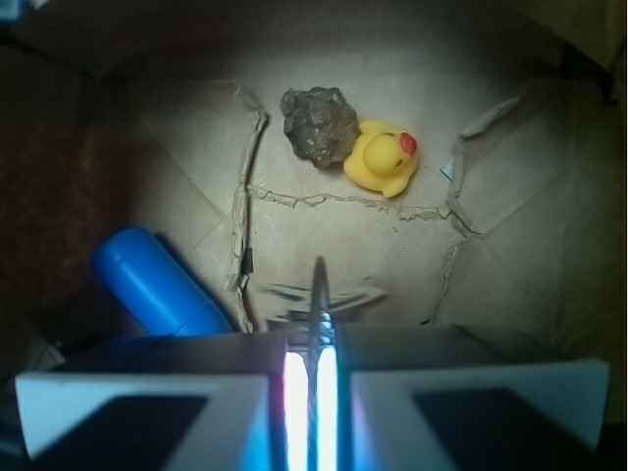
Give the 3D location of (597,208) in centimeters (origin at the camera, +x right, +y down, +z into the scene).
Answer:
(12.9, -1.4, 12.8)

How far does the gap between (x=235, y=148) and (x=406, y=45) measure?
0.096 metres

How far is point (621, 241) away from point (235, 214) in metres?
0.176

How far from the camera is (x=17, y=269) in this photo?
147 millimetres

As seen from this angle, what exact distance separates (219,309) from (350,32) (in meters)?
0.151

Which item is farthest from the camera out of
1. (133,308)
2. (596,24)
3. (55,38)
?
(133,308)

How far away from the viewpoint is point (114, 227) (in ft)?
0.609

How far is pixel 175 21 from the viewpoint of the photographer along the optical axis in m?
0.150

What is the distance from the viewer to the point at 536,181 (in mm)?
139

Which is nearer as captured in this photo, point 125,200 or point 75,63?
point 75,63

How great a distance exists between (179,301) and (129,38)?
132mm

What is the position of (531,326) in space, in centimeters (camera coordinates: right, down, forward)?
(11.0, 4.1, 14.6)

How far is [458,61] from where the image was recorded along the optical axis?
14.1 centimetres

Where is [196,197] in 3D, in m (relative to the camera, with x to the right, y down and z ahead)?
(-0.055, -0.023, 0.174)

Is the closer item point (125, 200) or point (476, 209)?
point (476, 209)

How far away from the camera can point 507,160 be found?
0.141 meters

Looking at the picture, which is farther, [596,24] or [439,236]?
[439,236]

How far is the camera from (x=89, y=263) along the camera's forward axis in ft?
0.599

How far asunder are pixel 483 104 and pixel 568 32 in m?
0.059

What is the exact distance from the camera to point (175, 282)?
6.36 inches

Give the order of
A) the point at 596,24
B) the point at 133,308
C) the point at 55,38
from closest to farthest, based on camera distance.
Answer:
the point at 596,24 < the point at 55,38 < the point at 133,308

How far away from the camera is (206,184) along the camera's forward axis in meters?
0.172

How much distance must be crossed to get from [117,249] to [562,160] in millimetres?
214
